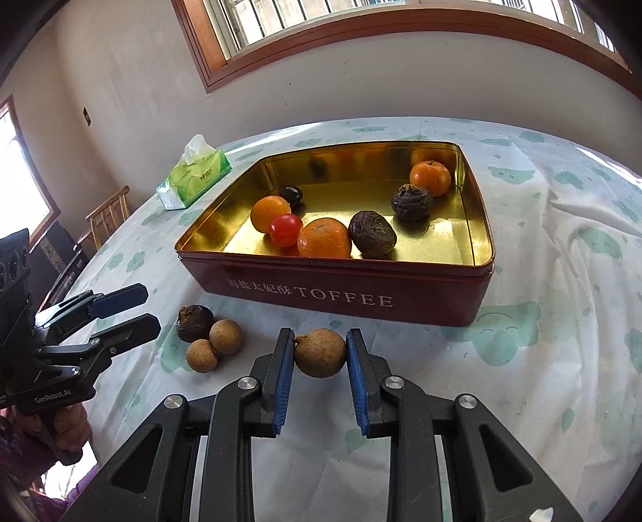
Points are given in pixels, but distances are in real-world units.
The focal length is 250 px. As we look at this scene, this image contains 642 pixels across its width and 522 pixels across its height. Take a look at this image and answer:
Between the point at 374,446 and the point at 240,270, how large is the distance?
13.5 centimetres

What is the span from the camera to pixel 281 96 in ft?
2.040

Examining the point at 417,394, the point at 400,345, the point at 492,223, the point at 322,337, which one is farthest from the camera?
the point at 492,223

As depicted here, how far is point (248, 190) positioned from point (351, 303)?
7.87 inches

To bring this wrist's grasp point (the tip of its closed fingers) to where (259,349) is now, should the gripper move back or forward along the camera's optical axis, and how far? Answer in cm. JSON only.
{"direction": "forward", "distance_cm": 2.8}

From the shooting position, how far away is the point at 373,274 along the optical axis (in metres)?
0.121

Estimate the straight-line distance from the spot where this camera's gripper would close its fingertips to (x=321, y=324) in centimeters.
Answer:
3.0

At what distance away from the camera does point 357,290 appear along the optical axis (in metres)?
0.136

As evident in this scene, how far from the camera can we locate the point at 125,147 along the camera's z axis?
1.219m

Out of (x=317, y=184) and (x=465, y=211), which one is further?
(x=317, y=184)

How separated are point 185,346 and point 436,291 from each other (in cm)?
18.7

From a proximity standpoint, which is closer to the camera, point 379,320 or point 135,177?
point 379,320

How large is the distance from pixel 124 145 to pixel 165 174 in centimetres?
57.5

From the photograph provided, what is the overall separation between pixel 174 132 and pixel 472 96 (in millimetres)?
1240

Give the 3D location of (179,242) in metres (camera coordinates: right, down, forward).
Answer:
(-0.123, -0.027, 0.191)

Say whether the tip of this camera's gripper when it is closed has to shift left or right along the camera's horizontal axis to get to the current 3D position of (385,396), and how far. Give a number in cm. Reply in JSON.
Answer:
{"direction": "right", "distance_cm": 2.1}

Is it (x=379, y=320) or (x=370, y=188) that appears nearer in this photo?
(x=379, y=320)

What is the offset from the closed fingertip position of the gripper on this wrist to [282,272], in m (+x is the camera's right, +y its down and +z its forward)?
(-0.023, -0.037, 0.017)

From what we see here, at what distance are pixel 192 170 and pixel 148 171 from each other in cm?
142.9

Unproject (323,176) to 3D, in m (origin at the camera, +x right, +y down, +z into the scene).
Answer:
(0.005, -0.117, 0.283)

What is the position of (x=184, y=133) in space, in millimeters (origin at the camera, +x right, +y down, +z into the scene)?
(-643, -665, 910)

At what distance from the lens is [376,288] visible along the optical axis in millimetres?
129

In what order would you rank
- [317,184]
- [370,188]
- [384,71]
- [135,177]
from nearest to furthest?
1. [370,188]
2. [317,184]
3. [384,71]
4. [135,177]

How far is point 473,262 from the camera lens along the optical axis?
0.158 metres

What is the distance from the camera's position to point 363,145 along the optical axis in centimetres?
23.6

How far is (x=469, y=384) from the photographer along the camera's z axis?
10.5cm

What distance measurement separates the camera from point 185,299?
21.4cm
